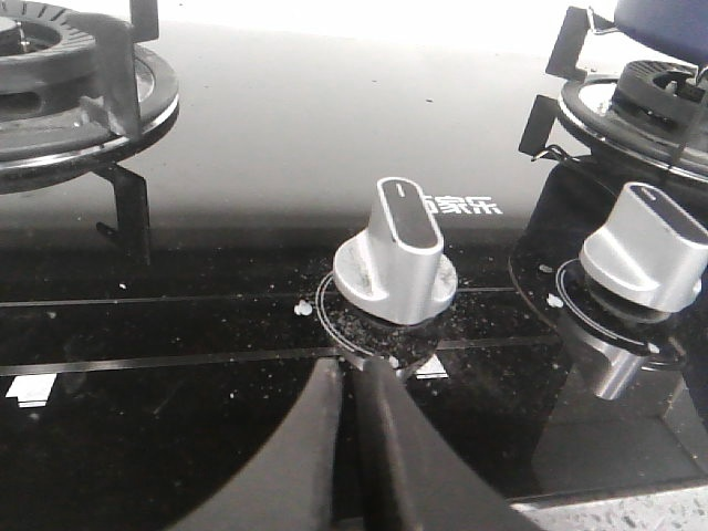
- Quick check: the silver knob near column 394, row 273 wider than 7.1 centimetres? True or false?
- false
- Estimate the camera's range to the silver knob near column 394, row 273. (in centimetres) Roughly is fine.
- approx. 17 centimetres
